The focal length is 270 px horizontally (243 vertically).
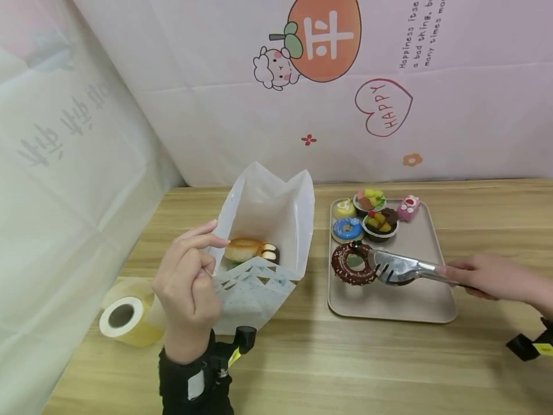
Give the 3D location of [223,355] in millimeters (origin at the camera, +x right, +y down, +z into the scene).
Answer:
(-59, 185, 312)

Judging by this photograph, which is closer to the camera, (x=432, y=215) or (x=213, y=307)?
(x=213, y=307)

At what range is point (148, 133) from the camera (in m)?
0.700

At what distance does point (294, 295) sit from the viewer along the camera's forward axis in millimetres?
541

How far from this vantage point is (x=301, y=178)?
1.464 ft

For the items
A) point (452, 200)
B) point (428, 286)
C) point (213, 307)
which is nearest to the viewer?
point (213, 307)

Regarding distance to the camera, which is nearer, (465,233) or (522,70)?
(522,70)

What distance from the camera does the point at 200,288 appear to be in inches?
10.02

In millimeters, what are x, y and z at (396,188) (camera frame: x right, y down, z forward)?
(321, -58, 718)

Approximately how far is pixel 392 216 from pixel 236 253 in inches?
12.68

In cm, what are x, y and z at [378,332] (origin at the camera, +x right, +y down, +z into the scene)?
(17.6, 24.0, 46.3)

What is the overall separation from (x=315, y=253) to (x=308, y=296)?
4.08 inches

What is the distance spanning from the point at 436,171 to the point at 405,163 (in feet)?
0.291

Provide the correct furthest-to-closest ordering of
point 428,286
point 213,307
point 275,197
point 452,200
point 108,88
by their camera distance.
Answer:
point 452,200 > point 108,88 > point 428,286 > point 275,197 > point 213,307

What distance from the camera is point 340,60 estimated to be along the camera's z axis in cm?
49.0

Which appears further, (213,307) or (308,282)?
(308,282)

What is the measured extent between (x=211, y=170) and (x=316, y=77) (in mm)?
389

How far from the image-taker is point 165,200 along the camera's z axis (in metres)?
0.816

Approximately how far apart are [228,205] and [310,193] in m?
0.128

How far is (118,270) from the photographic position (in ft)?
2.102

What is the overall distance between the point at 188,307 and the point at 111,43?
1.848ft

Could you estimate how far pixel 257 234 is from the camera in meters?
0.580

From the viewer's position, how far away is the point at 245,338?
1.136ft
